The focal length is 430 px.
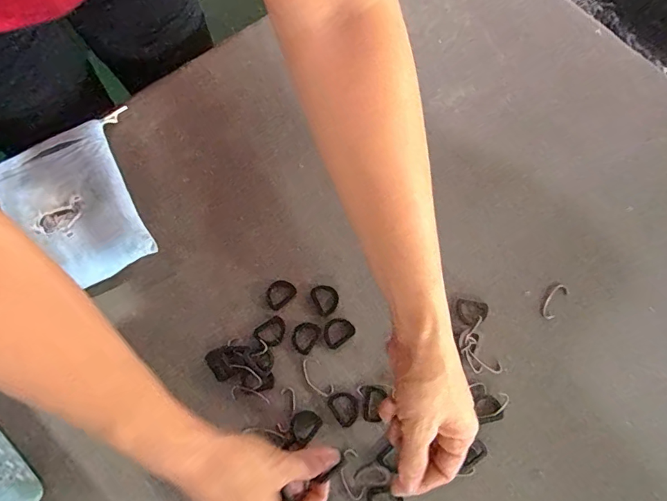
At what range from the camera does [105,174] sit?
1.399 feet

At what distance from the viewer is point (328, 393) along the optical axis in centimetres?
38.1

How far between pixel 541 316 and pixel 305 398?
0.762 feet

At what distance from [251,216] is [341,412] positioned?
0.208m

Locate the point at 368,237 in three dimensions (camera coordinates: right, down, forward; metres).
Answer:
(0.023, -0.008, 0.286)

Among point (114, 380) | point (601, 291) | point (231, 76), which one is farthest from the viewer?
point (231, 76)

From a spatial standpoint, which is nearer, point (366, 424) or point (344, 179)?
point (344, 179)

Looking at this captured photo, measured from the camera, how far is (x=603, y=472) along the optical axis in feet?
1.183

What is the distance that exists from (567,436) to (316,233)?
0.954ft

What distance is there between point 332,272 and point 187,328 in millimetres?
142

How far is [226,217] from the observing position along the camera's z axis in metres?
0.439

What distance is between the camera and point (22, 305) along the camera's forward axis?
253 mm

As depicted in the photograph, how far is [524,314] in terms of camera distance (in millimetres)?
403

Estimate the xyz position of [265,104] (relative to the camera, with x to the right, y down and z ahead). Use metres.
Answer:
(-0.076, -0.162, 0.481)

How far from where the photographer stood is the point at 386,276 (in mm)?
285

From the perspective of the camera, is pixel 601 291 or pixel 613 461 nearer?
pixel 613 461

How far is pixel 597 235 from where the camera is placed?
424 millimetres

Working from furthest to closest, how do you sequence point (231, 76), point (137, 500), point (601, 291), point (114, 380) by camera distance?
point (231, 76) → point (601, 291) → point (137, 500) → point (114, 380)

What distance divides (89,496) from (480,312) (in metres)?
0.369

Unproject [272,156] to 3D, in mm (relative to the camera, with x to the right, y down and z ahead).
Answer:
(-65, -100, 462)

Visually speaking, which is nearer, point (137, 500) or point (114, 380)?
point (114, 380)

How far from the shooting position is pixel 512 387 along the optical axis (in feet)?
1.247

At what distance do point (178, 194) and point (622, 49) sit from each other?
1.745 ft
